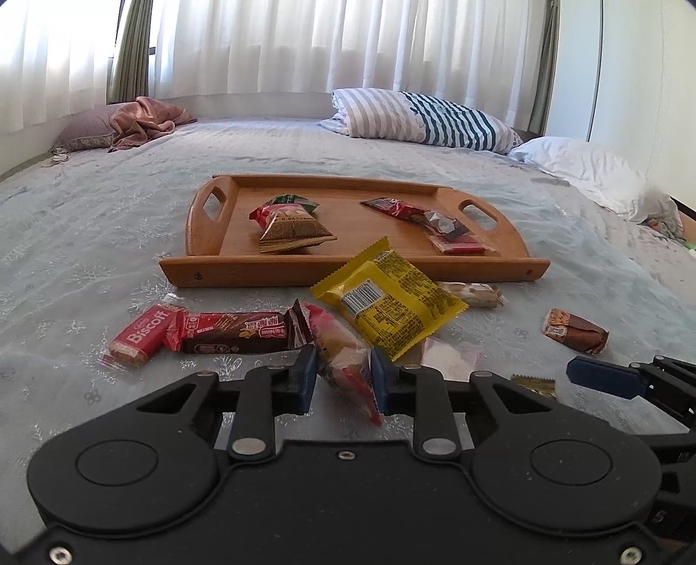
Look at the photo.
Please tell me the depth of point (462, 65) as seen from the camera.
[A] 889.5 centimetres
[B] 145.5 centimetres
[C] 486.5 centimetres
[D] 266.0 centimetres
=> [B]
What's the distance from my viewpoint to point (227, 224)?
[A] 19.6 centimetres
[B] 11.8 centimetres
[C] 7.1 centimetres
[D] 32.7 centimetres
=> [D]
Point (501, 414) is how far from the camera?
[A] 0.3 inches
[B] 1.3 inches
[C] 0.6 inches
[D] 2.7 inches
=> [D]
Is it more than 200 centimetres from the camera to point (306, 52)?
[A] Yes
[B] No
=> [B]
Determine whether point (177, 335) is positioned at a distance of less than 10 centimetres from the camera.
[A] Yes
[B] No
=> [B]
